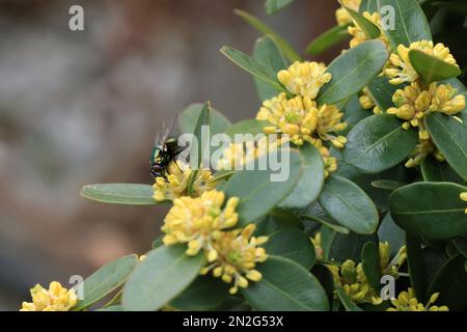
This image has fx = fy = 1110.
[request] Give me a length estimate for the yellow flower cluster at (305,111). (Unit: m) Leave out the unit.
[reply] 0.016
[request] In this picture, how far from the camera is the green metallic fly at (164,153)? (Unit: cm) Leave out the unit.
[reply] 17.9
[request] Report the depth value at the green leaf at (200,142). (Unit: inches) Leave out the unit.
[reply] 6.2
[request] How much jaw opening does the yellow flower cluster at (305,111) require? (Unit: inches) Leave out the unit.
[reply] 0.4
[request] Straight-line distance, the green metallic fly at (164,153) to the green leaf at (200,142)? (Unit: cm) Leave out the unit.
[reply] 2.2
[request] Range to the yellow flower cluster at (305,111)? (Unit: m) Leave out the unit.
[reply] 0.158
